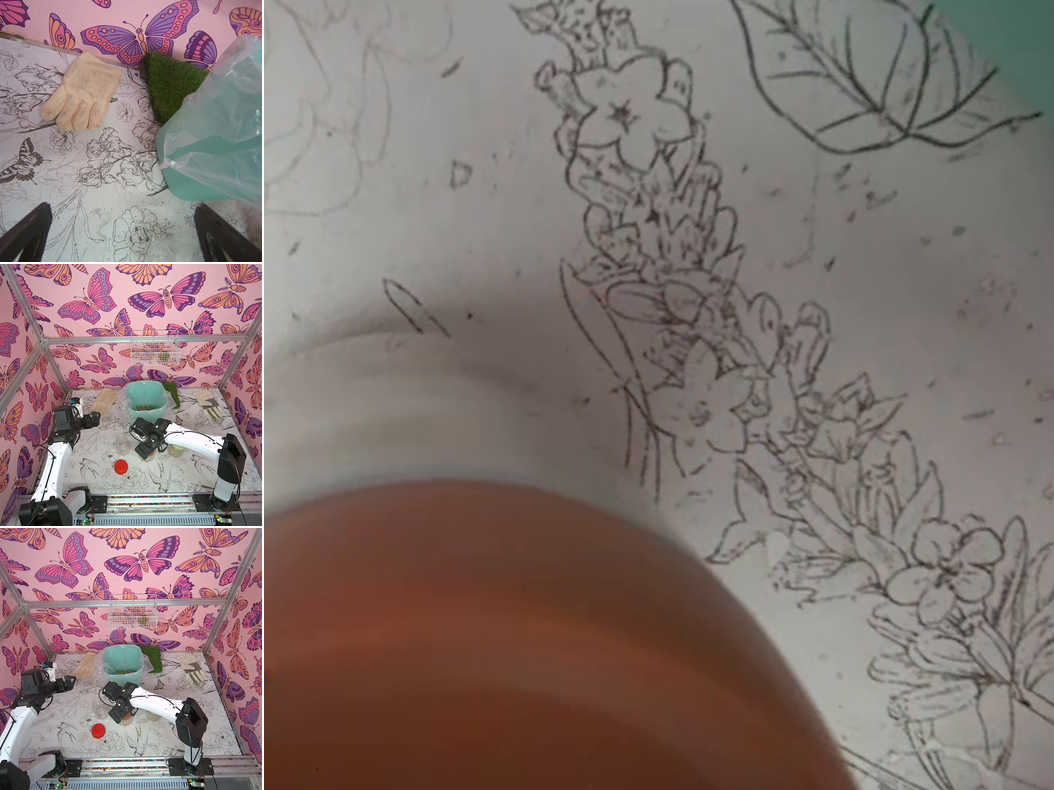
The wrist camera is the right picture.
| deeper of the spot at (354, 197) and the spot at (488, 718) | The spot at (354, 197). |
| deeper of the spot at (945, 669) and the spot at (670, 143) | The spot at (945, 669). |
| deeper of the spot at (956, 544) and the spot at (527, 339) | The spot at (956, 544). |
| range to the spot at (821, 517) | 214 mm. |
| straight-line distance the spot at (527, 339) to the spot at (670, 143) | 42 mm. |
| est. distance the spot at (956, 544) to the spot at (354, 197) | 137 mm. |
